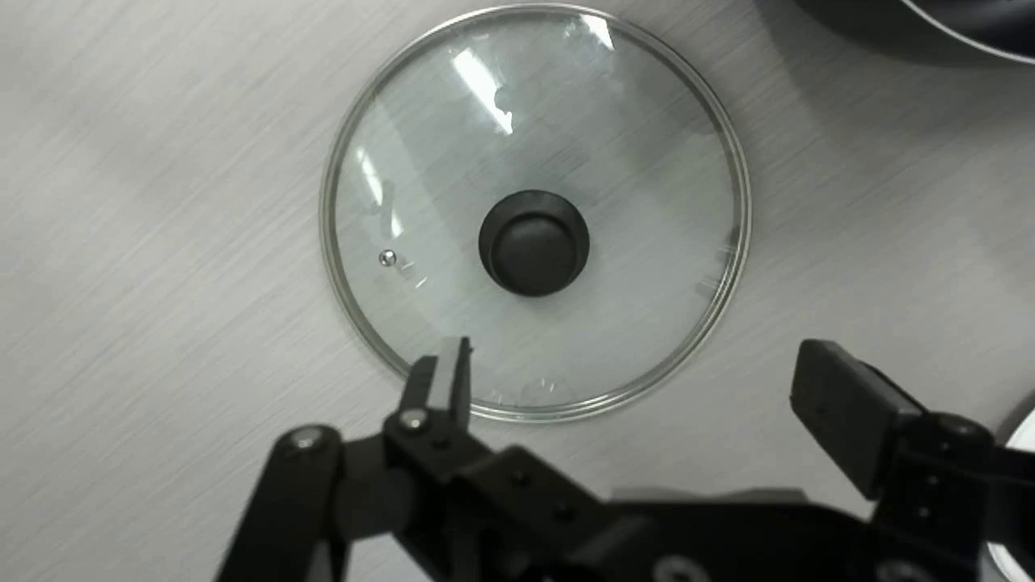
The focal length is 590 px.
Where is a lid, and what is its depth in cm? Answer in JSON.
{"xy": [537, 203], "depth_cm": 30.2}
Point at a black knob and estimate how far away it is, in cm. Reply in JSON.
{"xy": [534, 237], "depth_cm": 29.3}
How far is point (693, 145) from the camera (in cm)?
32.8
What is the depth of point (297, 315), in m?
0.384
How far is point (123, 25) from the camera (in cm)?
32.8
